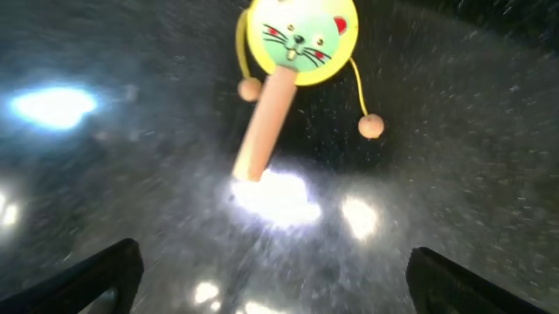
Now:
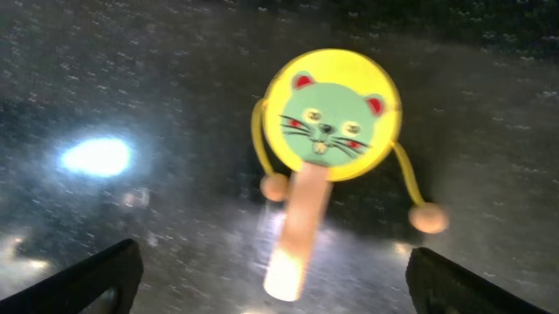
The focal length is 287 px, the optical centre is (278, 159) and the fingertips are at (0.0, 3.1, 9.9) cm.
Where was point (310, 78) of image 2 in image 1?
out of view
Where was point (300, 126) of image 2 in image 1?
[277, 35]
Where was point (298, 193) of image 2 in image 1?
[269, 91]
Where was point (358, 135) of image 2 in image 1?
[324, 48]
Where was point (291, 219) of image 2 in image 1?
[260, 113]
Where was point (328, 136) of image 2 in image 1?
[300, 46]
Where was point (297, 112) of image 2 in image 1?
[276, 23]
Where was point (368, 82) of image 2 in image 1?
[337, 4]
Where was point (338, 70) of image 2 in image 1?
out of view
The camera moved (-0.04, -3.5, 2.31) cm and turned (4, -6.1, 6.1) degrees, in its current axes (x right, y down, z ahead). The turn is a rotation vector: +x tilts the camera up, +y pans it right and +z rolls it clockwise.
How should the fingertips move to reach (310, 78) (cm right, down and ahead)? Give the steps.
Match in image 1: out of view, so can't triangulate
Depth by eye ~ 10.3 cm
Right of the camera = (x - centre x) * depth / focal length = (310 - 278) * 10.3 / 287 = 1.1 cm
Down from the camera = (y - centre y) * depth / focal length = (78 - 159) * 10.3 / 287 = -2.9 cm
Offset = (right, down, depth) - fingertips = (1.1, -2.9, 10.3) - (0.0, 3.1, 9.9) = (1.1, -6.0, 0.4) cm
Between the fingers? no
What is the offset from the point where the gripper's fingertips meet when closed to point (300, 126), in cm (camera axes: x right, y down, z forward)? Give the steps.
Match in image 1: (277, 35)
Lens distortion: small
With the camera's turn undone = (277, 35) rotated by (-4, 6.1, -6.1) degrees = (295, 57)
Disparity in y = 57 - 126 = -69 px
Pixels from centre = 57 - 159 = -102 px
Depth = (focal length * move down - pixels from centre * move ahead) / disparity = (287 * (-3.5) - (-102) * 2.31) / (-69) = (-1004.5 - (-235.62)) / (-69) = -768.88 / (-69) = 11.1 cm
Right of the camera = (x - centre x) * depth / focal length = (300 - 278) * 11.1 / 287 = 0.9 cm
Down from the camera = (y - centre y) * depth / focal length = (126 - 159) * 11.1 / 287 = -1.3 cm
Offset = (right, down, depth) - fingertips = (0.9, -1.3, 11.1) - (0.0, 3.1, 9.9) = (0.9, -4.4, 1.2) cm
Between the fingers? no
